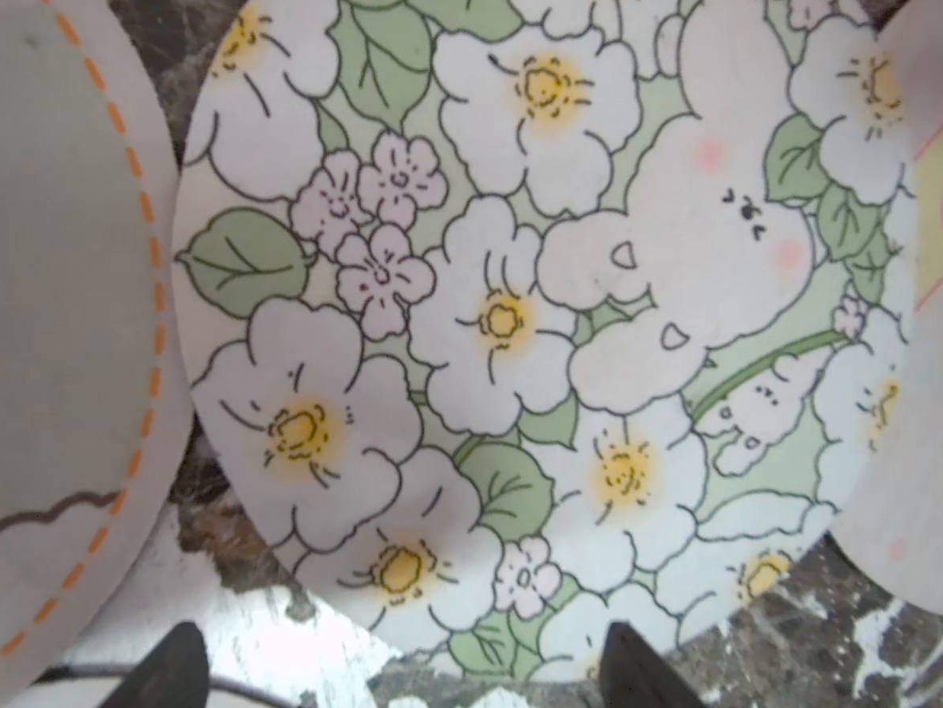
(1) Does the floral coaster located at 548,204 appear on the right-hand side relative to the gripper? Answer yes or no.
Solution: Yes
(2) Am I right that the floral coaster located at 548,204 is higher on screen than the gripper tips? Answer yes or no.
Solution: Yes
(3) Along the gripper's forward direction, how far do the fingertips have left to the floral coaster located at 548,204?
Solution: About 0.058 m
